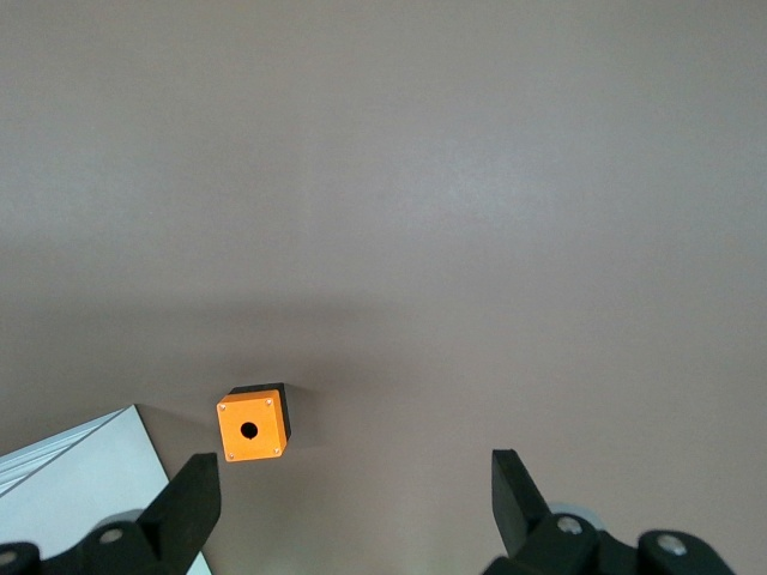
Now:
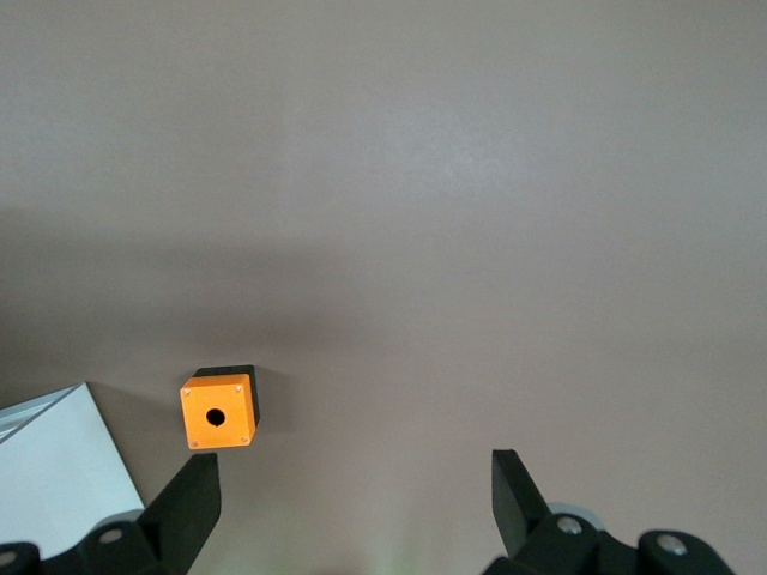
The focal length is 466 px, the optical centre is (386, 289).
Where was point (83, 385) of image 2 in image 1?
[131, 407]
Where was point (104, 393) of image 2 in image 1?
[150, 413]
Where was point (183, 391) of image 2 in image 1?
[220, 406]
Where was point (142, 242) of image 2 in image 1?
[180, 274]
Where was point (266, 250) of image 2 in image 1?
[290, 275]
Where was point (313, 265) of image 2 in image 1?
[333, 286]
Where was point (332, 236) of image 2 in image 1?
[349, 258]
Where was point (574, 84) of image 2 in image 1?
[564, 103]
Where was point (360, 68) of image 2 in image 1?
[365, 107]
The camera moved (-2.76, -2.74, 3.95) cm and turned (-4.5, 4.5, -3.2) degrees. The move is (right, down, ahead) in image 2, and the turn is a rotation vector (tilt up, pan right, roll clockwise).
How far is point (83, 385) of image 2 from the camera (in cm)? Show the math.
In image 1: (131, 407)
Lens distortion: small
Without the rotation = (131, 407) rotated by (4.5, -4.5, 3.2) degrees = (80, 358)
Parallax in y = 358 - 385 = -27 px
Pixels from centre = 358 - 289 = 69 px
Depth = (focal length * move down - pixels from centre * move ahead) / parallax = (466 * (-2.74) - 69 * 3.95) / (-27) = (-1276.84 - 272.55) / (-27) = -1549.39 / (-27) = 57.4 cm
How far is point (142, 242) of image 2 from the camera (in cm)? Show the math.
In image 1: (180, 274)
Lens distortion: small
Without the rotation = (180, 274) rotated by (4.5, -4.5, 3.2) degrees = (135, 223)
Parallax in y = 223 - 242 = -19 px
Pixels from centre = 223 - 289 = -66 px
Depth = (focal length * move down - pixels from centre * move ahead) / parallax = (466 * (-2.74) - (-66) * 3.95) / (-19) = (-1276.84 - (-260.7)) / (-19) = -1016.14 / (-19) = 53.5 cm
